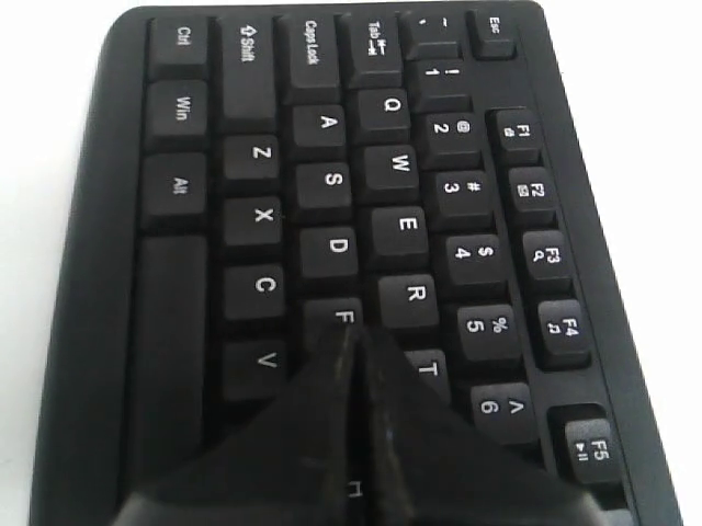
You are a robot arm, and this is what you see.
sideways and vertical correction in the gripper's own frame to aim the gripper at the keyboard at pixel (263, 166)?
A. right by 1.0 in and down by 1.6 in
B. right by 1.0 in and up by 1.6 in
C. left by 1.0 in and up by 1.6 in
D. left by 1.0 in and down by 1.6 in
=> C. left by 1.0 in and up by 1.6 in
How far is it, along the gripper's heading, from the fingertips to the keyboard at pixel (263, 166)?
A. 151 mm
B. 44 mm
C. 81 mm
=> B. 44 mm
